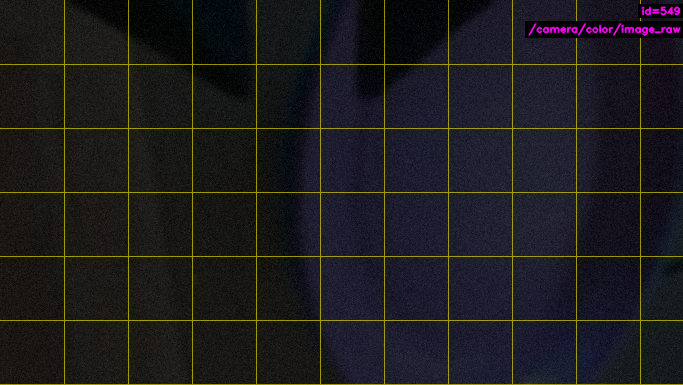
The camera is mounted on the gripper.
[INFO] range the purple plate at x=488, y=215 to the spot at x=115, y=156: 20 cm
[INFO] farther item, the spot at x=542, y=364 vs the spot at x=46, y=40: the spot at x=46, y=40
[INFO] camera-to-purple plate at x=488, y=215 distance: 18 cm
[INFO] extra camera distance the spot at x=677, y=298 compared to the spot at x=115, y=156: 201 cm
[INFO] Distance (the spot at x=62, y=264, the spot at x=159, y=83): 11 cm
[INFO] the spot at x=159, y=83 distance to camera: 28 cm
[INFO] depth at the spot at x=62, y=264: 27 cm
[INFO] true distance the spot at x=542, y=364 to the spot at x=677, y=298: 257 cm
